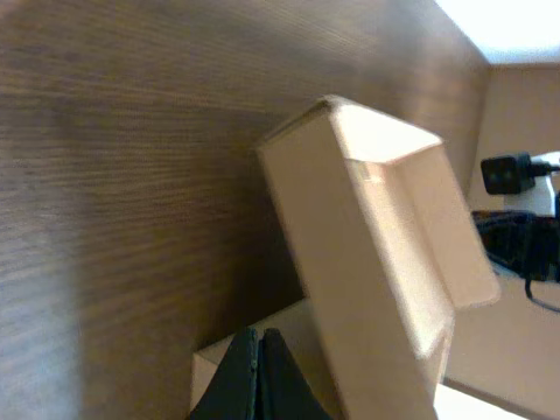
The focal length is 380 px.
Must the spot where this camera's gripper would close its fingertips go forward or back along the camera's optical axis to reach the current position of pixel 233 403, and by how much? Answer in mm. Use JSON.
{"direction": "back", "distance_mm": 36}

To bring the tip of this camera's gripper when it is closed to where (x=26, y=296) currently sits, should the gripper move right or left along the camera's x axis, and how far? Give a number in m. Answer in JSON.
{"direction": "left", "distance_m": 0.084}

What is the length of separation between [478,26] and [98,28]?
1.988 feet

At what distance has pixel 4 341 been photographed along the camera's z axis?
0.12 m

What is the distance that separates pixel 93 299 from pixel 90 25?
4.05 inches

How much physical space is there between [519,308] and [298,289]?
2.540ft

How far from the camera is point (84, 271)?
0.472 feet

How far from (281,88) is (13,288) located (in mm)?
168

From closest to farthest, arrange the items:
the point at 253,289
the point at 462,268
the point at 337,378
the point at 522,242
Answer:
the point at 337,378, the point at 253,289, the point at 462,268, the point at 522,242

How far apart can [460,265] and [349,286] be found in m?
0.20

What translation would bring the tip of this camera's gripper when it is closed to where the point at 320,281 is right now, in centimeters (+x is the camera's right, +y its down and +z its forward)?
(2.0, -0.6, 5.4)

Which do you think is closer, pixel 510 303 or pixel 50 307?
pixel 50 307

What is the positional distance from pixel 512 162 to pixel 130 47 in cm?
38.9

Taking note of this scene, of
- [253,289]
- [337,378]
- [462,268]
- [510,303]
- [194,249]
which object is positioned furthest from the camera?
[510,303]

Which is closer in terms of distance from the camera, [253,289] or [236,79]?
[236,79]

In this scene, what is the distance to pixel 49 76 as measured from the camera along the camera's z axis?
12.1cm

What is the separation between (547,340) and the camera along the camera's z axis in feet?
2.69

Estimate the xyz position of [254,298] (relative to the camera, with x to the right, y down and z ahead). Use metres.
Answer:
(-0.016, 0.057, 0.243)

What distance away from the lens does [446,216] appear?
30.1 centimetres

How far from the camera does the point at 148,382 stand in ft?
0.59

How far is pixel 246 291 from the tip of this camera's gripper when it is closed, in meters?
0.14

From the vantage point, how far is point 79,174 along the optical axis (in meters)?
0.14

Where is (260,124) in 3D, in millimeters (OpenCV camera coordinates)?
(-11, -49, 216)

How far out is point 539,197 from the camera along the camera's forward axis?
1.267 feet

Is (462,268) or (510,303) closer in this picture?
(462,268)

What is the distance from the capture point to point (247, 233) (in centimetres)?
22.4

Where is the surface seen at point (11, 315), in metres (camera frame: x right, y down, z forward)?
(-0.092, 0.036, 0.125)
